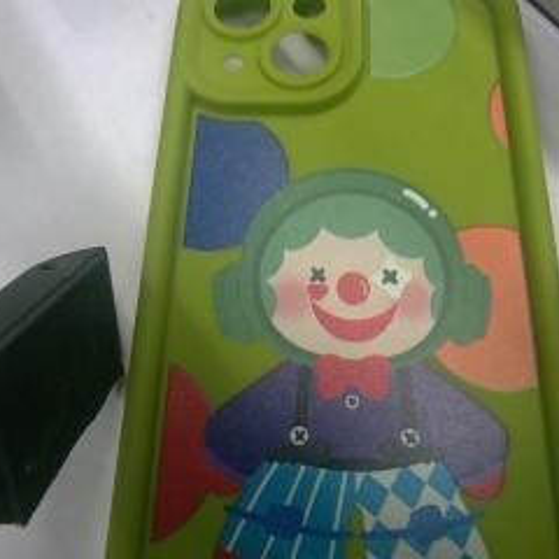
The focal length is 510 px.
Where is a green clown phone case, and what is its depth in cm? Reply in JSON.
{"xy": [350, 425], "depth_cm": 8.3}
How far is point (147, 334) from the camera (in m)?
0.089
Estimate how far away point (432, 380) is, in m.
0.085
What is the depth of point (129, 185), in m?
0.111
